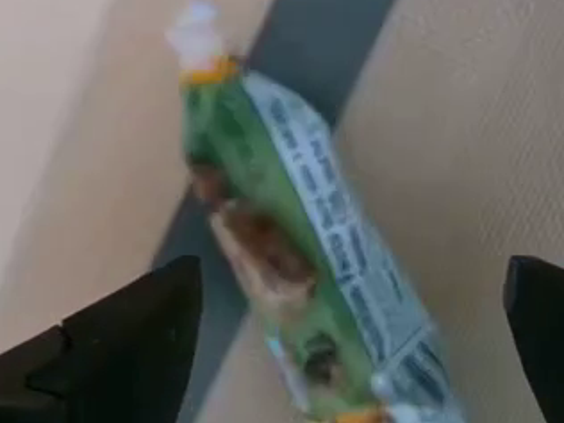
What's the z-distance of the spot at x=115, y=422 from the camera? Roughly is fine.
72 mm
What depth does the camera see the spot at x=149, y=25 at? Roughly is fine.
136 mm
need distance the spot at x=115, y=422 to the spot at x=149, y=25
Roughly is fine.
96 mm
How far away does the spot at x=420, y=193 sit from the point where this was shot? Roughly is fine.
142 mm
What's the straight distance from the spot at x=336, y=29 over to the spot at x=443, y=238? Roughly is fine.
57 mm
